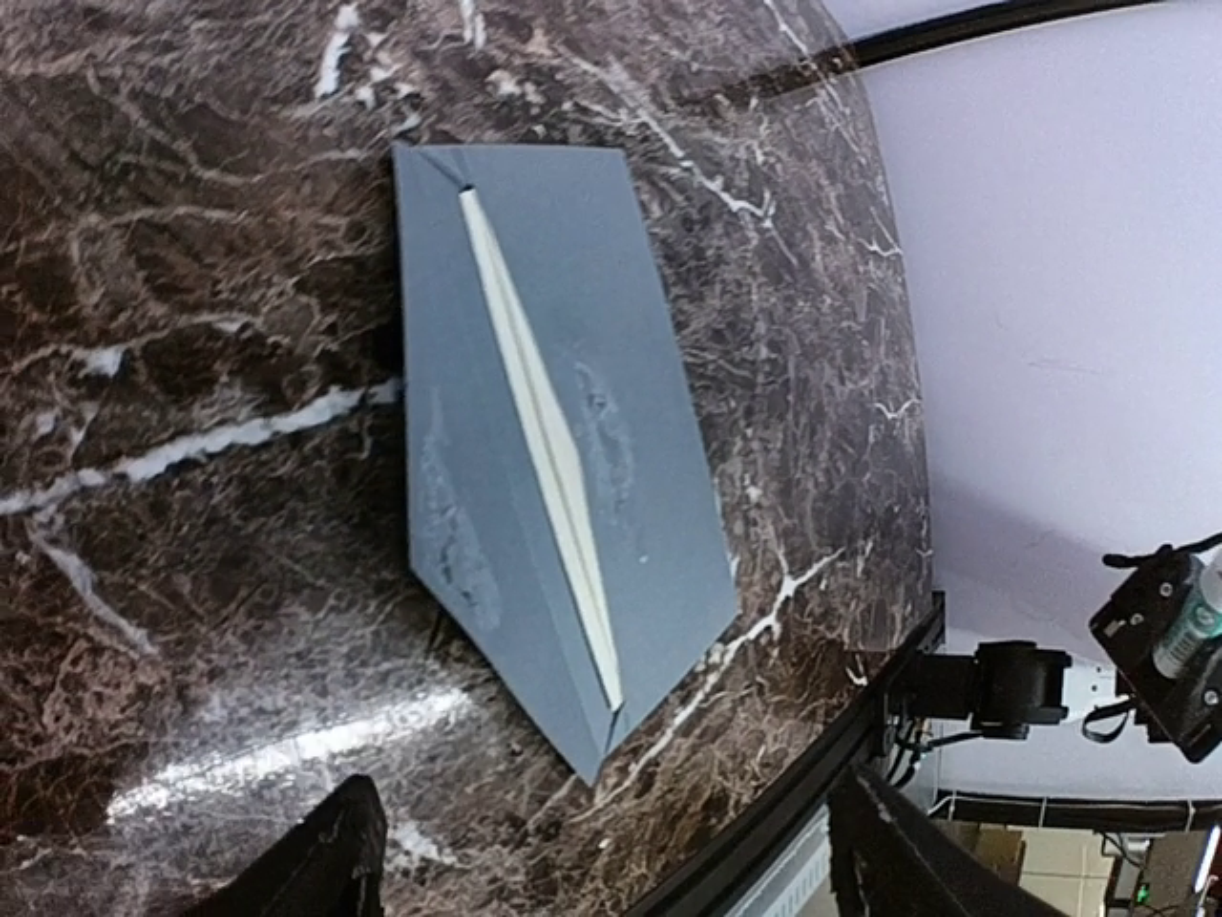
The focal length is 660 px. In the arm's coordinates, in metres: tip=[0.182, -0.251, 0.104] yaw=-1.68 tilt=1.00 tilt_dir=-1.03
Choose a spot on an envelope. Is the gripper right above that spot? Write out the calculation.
Envelope: pixel (566, 539)
Where the gripper would land: (328, 705)
Gap right in the image: about 0.087 m
Gap up in the image: about 0.043 m
Image right, in the arm's axes = (cos(yaw), sin(yaw)) = (cos(-1.68), sin(-1.68)) = (-0.109, -0.994)
Image up, in the arm's axes = (-sin(yaw), cos(yaw)) = (0.994, -0.109)
Move = gap right * image right + gap up * image up = 0.087 * (-0.109, -0.994) + 0.043 * (0.994, -0.109) = (0.033, -0.091) m
Goal = tip + move = (0.182, -0.251) + (0.033, -0.091) = (0.215, -0.342) m
Distance to move = sqrt(0.033^2 + (-0.091)^2) = 0.097 m
Lined up (within 0.02 m)? 0.097 >= 0.02, so no
